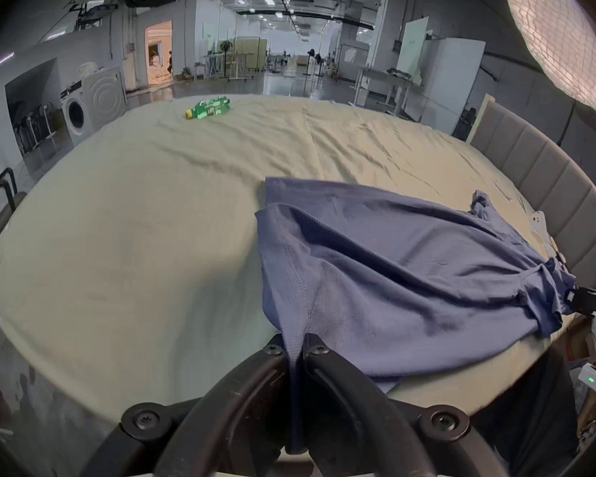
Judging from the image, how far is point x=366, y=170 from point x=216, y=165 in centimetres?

Straight line: 28.3 centimetres.

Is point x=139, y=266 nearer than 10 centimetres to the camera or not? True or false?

false

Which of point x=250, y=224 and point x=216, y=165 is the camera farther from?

Point x=216, y=165 is further.

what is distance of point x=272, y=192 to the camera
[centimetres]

Roughly 27.9 centimetres.

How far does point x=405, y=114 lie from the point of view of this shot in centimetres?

About 335.0 centimetres from the camera.

